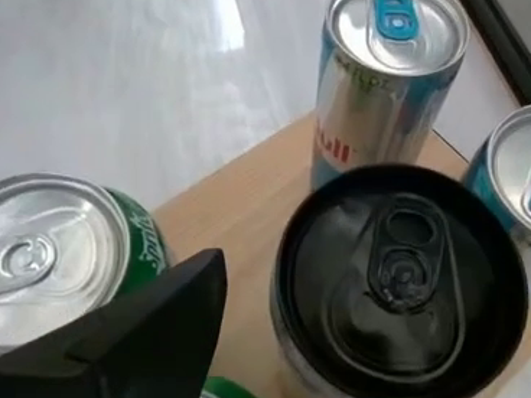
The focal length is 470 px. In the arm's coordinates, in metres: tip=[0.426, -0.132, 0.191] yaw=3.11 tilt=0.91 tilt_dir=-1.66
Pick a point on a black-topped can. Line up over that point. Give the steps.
Black-topped can: pixel (400, 286)
Where the gripper would land: (383, 277)
Error right in the picture ~ 0.003 m
Error up in the picture ~ -0.003 m
Picture right, in the arm's axes = (cos(yaw), sin(yaw)) = (cos(3.11), sin(3.11)) = (-1.000, 0.032)
Picture up, in the arm's axes = (-sin(yaw), cos(yaw)) = (-0.032, -1.000)
Move = error right * picture right + error up * picture up = 0.003 * (-1.000, 0.032) + (-0.003) * (-0.032, -1.000) = (-0.003, 0.003) m
Target = tip + move = (0.426, -0.132) + (-0.003, 0.003) = (0.423, -0.129) m
Distance to move = sqrt((-0.003)**2 + 0.003**2) = 0.004 m
Lined up before moving (within 0.02 m)? 0.004 < 0.02, so yes
